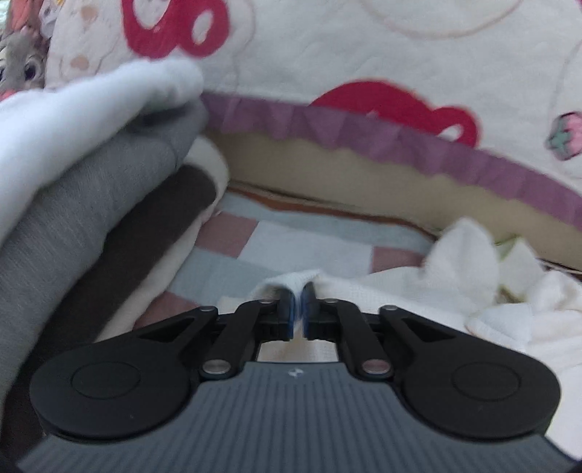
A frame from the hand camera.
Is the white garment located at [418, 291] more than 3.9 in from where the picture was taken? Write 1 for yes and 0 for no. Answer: 1
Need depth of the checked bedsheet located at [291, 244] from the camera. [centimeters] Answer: I'd estimate 29.5 cm.
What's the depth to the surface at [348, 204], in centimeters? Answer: About 34.9 cm from the camera.
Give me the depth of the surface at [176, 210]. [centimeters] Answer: Roughly 21.7 cm.
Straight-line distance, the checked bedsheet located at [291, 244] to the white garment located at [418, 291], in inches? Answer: They're about 5.6 in apart.
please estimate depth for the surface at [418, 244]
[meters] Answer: Approximately 0.302 m.
